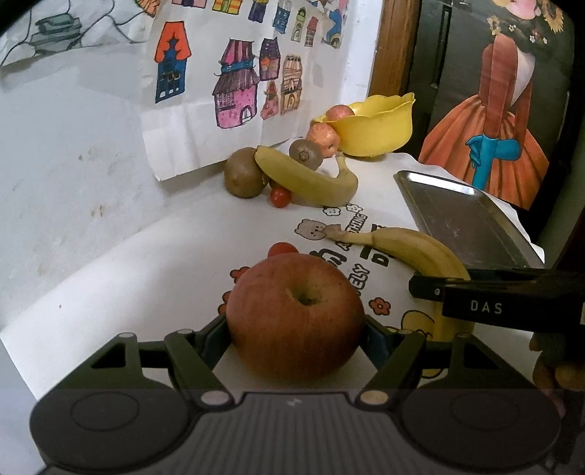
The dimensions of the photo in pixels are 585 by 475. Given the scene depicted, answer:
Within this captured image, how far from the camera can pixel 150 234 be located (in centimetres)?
23.1

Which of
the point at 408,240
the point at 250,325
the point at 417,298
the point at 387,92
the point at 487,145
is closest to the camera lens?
the point at 250,325

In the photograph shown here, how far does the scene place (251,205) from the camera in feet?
0.987

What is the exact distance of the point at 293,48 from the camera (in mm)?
337

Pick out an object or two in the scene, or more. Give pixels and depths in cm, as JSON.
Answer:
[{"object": "red apple", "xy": [296, 311], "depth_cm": 11.4}, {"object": "white printed tablecloth", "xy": [154, 270], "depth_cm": 19.5}]

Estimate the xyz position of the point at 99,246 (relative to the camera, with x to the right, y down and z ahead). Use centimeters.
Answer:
(-17.1, -0.6, 19.4)

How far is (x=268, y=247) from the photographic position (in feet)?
0.797

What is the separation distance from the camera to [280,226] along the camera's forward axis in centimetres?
27.5

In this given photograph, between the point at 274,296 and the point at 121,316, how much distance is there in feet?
0.386

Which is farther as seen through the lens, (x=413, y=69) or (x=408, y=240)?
(x=413, y=69)

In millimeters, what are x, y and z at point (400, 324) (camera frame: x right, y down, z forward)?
(81, 54, 190)

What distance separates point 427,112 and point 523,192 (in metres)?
0.548

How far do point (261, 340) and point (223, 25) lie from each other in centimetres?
29.9

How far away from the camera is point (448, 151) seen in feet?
2.632

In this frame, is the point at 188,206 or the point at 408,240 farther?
the point at 188,206

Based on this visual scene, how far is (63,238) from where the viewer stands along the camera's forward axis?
0.516 ft

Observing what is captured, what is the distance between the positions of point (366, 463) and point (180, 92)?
0.286m

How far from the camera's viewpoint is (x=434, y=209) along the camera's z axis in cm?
37.8
